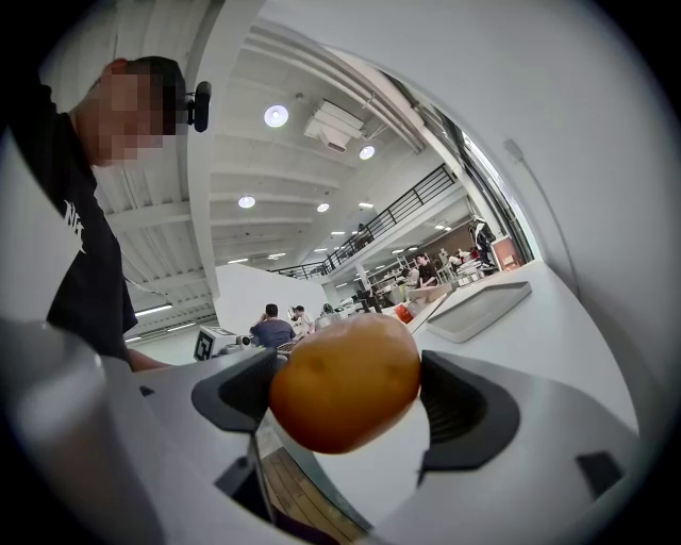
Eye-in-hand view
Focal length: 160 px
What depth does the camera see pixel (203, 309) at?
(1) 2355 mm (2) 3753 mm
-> (2)
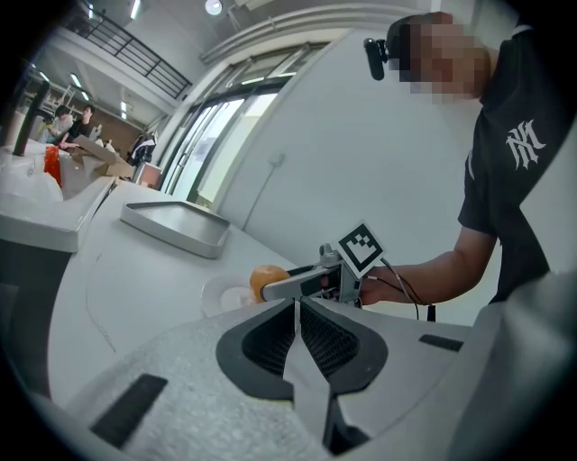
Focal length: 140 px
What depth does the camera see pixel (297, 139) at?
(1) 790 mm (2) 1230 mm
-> (1)
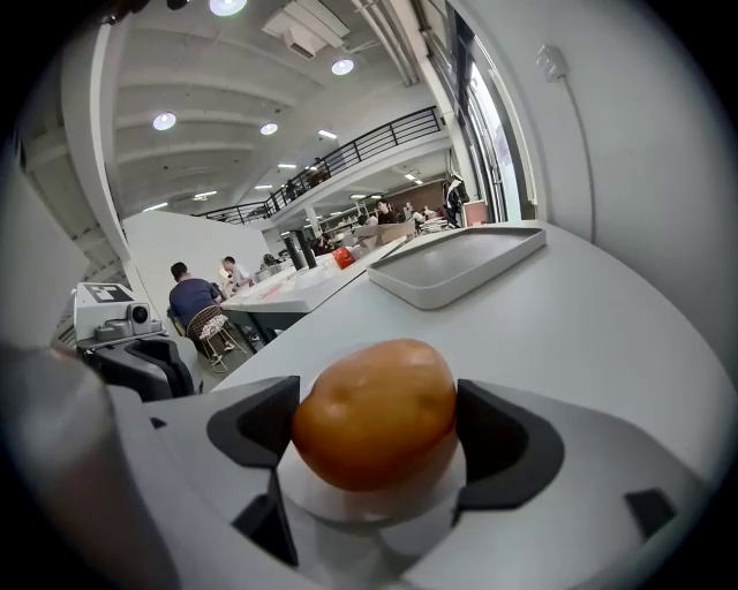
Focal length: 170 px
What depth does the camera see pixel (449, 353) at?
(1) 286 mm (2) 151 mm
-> (2)
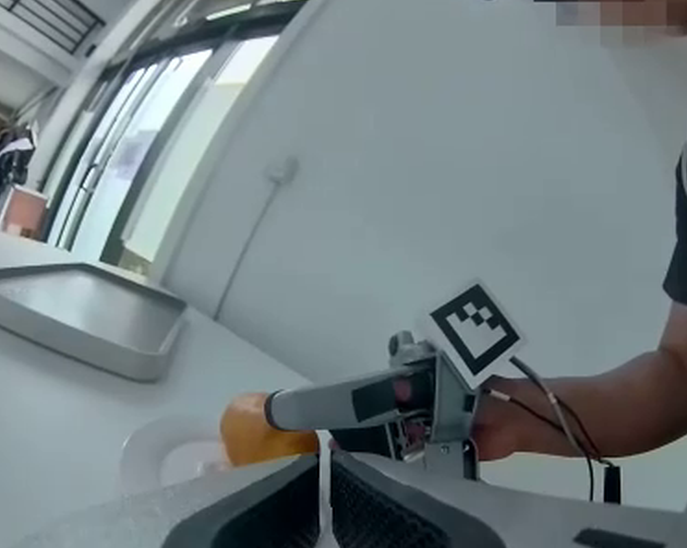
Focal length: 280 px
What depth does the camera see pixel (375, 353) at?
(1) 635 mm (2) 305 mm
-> (1)
